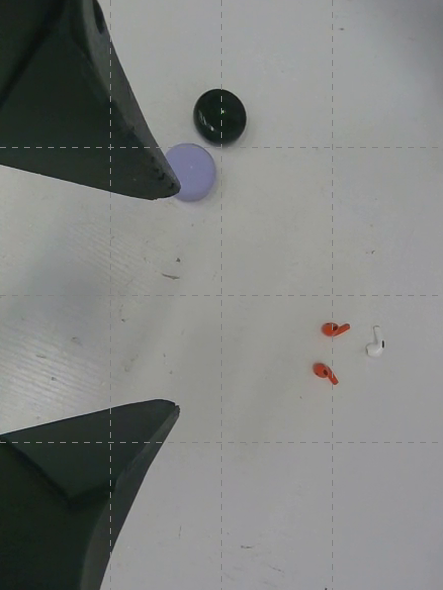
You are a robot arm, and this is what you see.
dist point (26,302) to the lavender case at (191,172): 7.0 in
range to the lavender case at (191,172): 13.6 in
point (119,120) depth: 3.5 in
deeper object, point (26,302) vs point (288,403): Point (288,403)
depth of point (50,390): 12.7 in
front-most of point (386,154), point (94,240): Point (94,240)
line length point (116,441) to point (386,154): 16.8 in
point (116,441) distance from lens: 4.2 in
